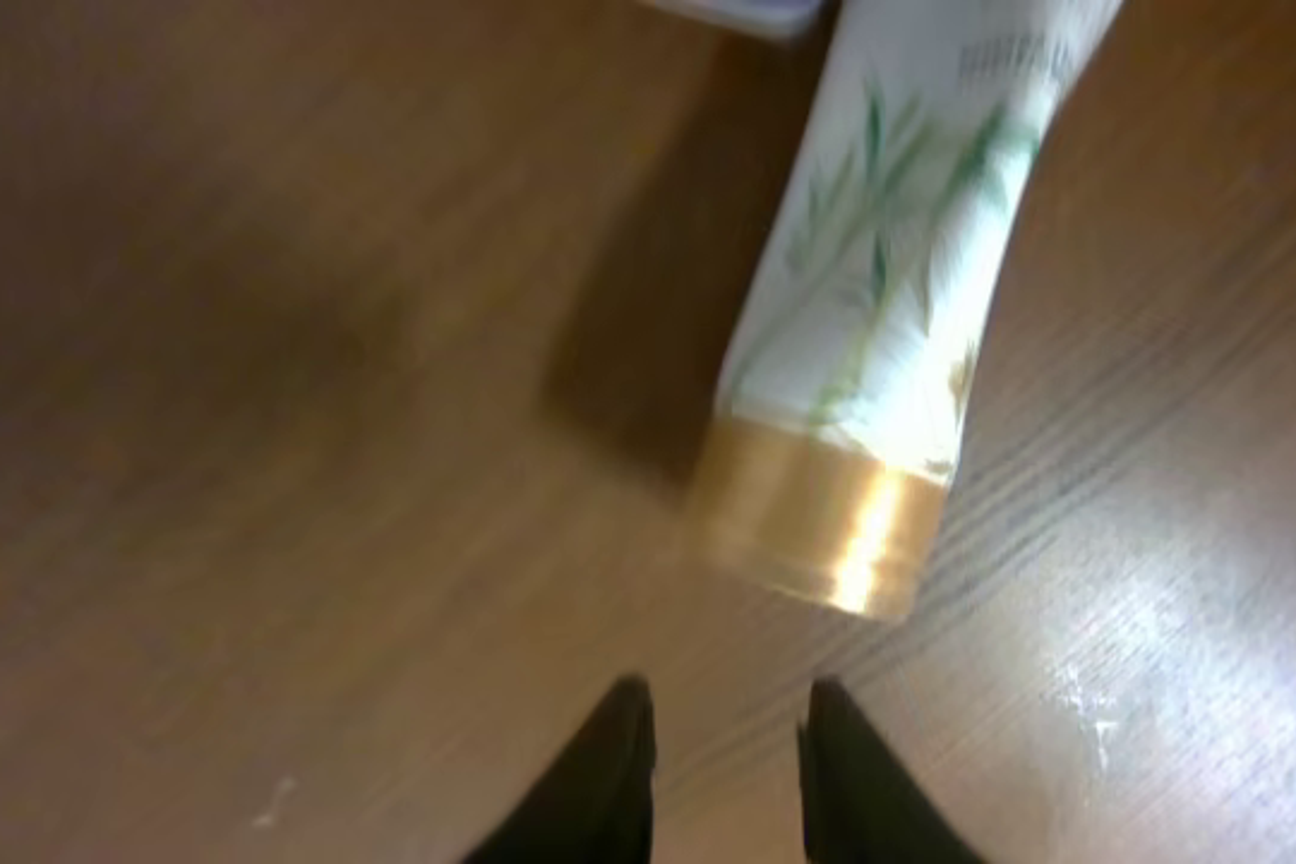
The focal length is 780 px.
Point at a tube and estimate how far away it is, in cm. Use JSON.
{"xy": [824, 471], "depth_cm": 13.9}
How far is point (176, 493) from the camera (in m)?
0.174
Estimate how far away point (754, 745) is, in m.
0.198
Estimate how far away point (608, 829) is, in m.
0.064
